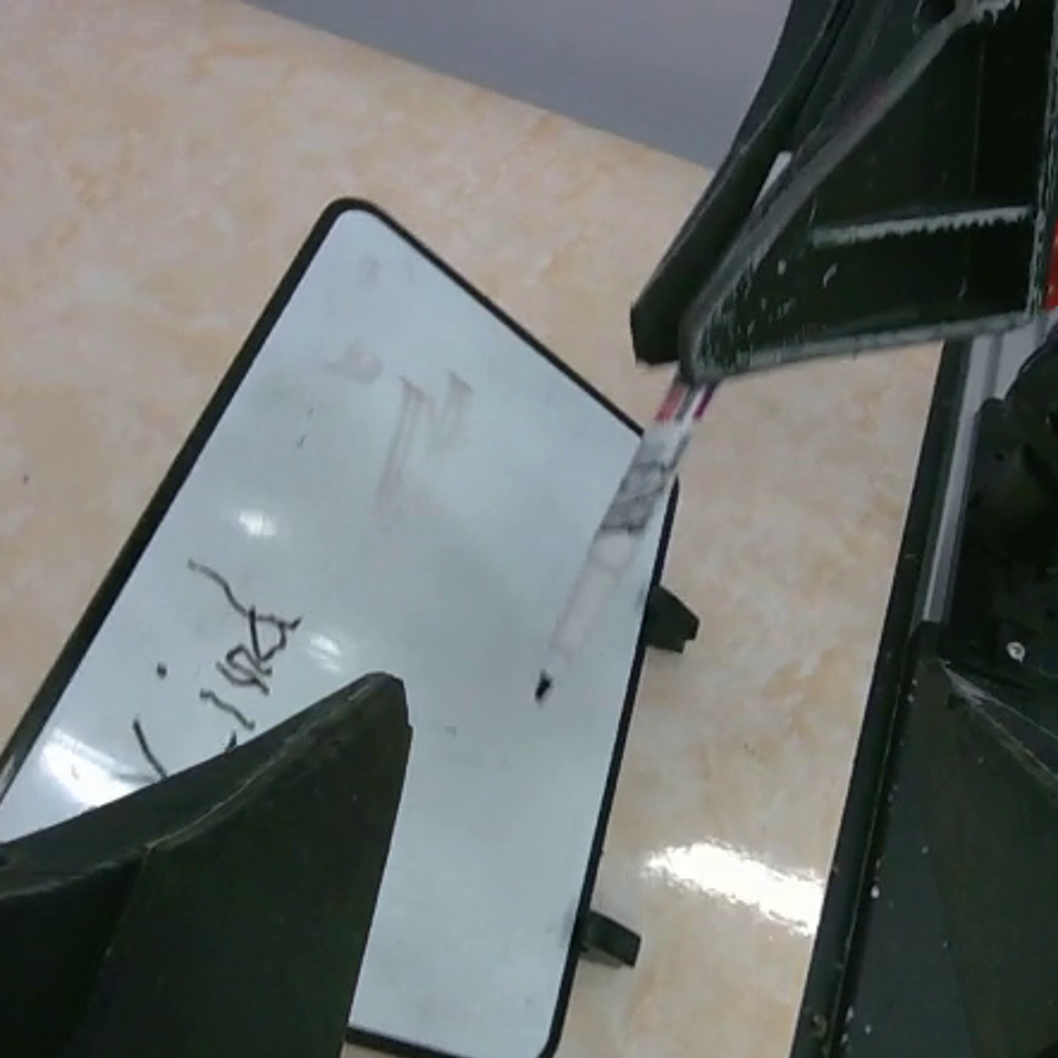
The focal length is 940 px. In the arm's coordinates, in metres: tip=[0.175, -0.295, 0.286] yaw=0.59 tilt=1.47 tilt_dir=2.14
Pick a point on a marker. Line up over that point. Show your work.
Marker: pixel (653, 466)
Where the gripper would land: (558, 985)
Gap right in the picture ≈ 0.002 m
Gap up in the picture ≈ 0.062 m
Picture right, in the arm's axes = (cos(yaw), sin(yaw)) = (cos(0.59), sin(0.59)) = (0.831, 0.556)
Picture up, in the arm's axes = (-sin(yaw), cos(yaw)) = (-0.556, 0.831)
Move = gap right × picture right + gap up × picture up = 0.002 × (0.831, 0.556) + 0.062 × (-0.556, 0.831) = (-0.033, 0.053) m
Target = tip + move = (0.175, -0.295) + (-0.033, 0.053) = (0.142, -0.242) m
Length of the move = √((-0.033)² + 0.053²) = 0.062 m
Lined up before moving (within 0.02 m)? 0.062 ≥ 0.02, so no
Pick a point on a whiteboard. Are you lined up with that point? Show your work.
Whiteboard: pixel (400, 471)
Where the gripper would land: (558, 985)
Gap right in the picture ≈ -0.077 m
Gap up in the picture ≈ 0.166 m
Picture right, in the arm's axes = (cos(yaw), sin(yaw)) = (cos(0.59), sin(0.59)) = (0.831, 0.556)
Picture up, in the arm's axes = (-sin(yaw), cos(yaw)) = (-0.556, 0.831)
Move = gap right × picture right + gap up × picture up = -0.077 × (0.831, 0.556) + 0.166 × (-0.556, 0.831) = (-0.156, 0.095) m
Target = tip + move = (0.175, -0.295) + (-0.156, 0.095) = (0.019, -0.200) m
Length of the move = √((-0.156)² + 0.095²) = 0.183 m
Lined up (within 0.02 m)? 0.183 ≥ 0.02, so no
